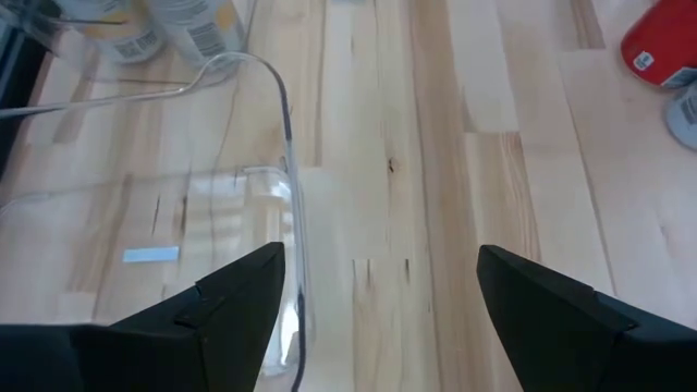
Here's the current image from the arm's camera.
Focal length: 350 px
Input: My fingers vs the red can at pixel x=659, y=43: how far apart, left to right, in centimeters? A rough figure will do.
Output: Something like 22 cm right.
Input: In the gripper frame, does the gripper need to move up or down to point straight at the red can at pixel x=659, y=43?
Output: Shift up.
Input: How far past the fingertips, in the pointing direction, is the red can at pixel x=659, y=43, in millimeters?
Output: Approximately 186 mm.
